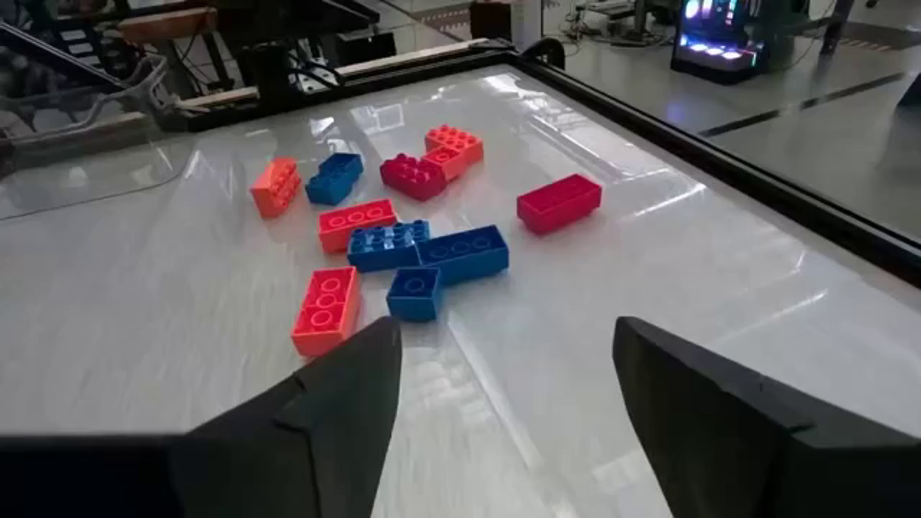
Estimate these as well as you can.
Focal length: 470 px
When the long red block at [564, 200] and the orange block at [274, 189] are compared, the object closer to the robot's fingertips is the long red block.
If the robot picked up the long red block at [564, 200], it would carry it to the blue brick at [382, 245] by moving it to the left in the frame.
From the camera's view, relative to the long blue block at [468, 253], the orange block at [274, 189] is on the left.
